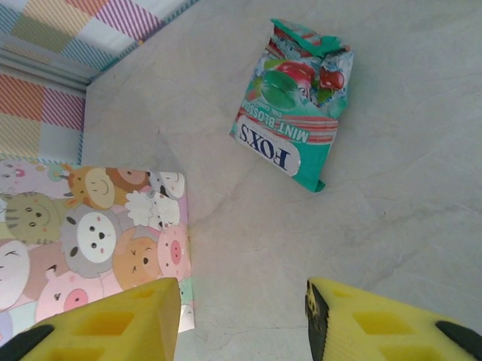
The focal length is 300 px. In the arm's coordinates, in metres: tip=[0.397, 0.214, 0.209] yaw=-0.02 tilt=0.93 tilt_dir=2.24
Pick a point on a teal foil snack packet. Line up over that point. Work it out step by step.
Teal foil snack packet: at (294, 103)
Going straight down, the gripper lands at: (396, 261)
Error right in the image ≈ -0.056 m
Error up in the image ≈ 0.137 m
Image right, in the arm's axes = (cos(yaw), sin(yaw)) = (cos(-0.02), sin(-0.02)) = (1.000, -0.020)
Image up, in the arm's axes = (-sin(yaw), cos(yaw)) = (0.020, 1.000)
Move = error right × image right + error up × image up = -0.056 × (1.000, -0.020) + 0.137 × (0.020, 1.000) = (-0.053, 0.138) m
New position = tip + move = (0.397, 0.214) + (-0.053, 0.138) = (0.344, 0.352) m
Distance to move = √((-0.053)² + 0.138²) = 0.148 m
Lined up already (within 0.02 m)? 0.148 ≥ 0.02, so no
